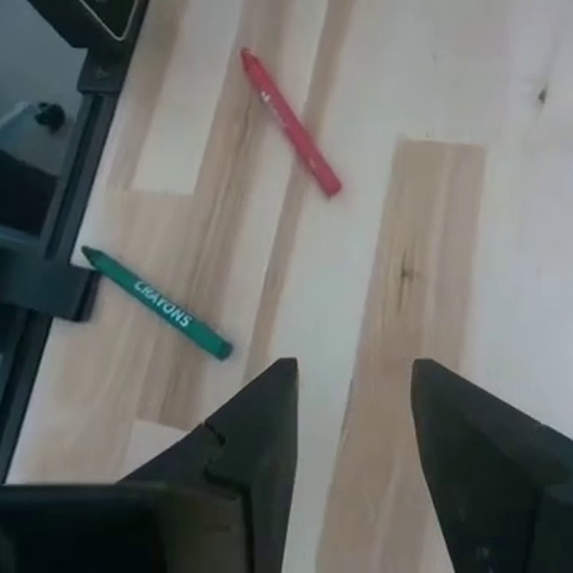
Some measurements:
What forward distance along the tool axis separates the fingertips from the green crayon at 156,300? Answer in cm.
11.0 centimetres.

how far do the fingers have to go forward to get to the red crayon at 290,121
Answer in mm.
146 millimetres.

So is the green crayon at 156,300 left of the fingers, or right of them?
Left.

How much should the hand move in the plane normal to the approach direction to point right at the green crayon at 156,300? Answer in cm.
7.5 centimetres left / 2.6 centimetres down.

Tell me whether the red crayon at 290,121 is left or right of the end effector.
Left.

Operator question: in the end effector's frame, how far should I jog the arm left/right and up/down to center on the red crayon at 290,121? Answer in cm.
1.8 centimetres left / 4.5 centimetres up.

